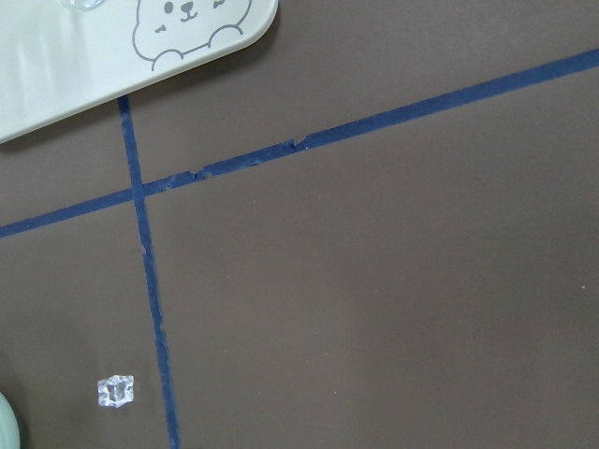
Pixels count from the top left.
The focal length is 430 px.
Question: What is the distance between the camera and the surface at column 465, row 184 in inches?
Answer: 10

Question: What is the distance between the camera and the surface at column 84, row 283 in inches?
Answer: 14

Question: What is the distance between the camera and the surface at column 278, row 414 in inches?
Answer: 11

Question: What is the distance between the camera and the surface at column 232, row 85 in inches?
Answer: 12

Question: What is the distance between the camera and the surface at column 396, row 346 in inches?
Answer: 11

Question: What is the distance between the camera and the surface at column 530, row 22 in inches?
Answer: 10

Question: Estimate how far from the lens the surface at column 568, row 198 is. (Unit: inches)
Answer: 10

